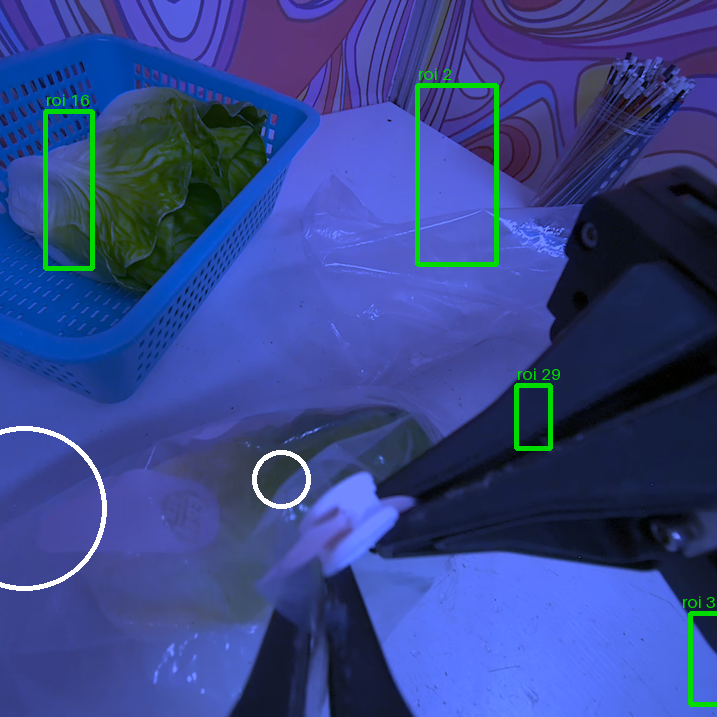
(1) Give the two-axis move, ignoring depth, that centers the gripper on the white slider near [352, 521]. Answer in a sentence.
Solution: The offset is 0.7 cm right and 2.2 cm up.
